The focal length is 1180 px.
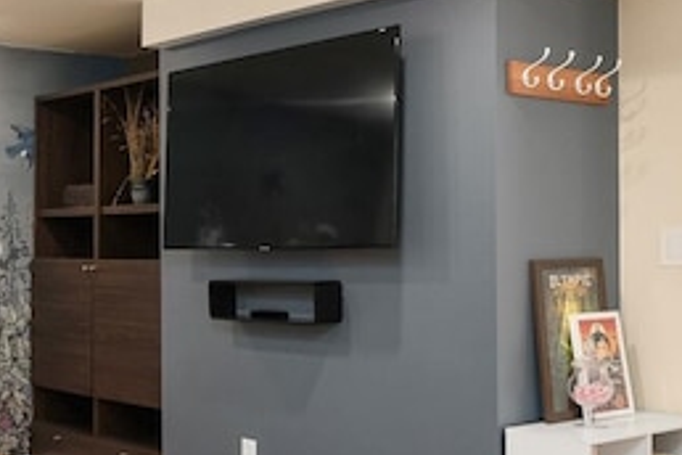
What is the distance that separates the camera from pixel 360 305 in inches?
163

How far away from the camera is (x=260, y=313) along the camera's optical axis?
4406mm

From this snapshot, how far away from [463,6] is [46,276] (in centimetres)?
294

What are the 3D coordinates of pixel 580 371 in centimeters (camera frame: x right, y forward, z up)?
(75, 384, -46)

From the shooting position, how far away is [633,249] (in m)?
4.14

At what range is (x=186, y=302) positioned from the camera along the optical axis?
4908mm

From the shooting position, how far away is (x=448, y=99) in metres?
3.91

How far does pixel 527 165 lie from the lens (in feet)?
12.7

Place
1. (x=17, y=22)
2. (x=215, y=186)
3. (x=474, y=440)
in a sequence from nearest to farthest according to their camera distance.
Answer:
(x=474, y=440) → (x=215, y=186) → (x=17, y=22)

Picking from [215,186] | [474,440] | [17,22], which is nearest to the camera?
[474,440]

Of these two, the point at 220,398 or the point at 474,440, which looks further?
the point at 220,398

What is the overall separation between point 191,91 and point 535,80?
145cm

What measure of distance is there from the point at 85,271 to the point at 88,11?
4.05ft

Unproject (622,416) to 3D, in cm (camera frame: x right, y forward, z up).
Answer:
(90, 391, -61)

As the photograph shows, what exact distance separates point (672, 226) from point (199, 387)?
1960 millimetres

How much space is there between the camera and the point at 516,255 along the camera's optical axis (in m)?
3.81

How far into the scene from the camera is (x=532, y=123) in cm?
388

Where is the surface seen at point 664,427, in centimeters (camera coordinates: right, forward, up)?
(100, 379, -63)

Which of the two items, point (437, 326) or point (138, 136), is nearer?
point (437, 326)

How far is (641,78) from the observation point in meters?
4.12

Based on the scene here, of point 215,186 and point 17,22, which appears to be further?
point 17,22

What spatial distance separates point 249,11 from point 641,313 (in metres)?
1.78

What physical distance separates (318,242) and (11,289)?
2.51m
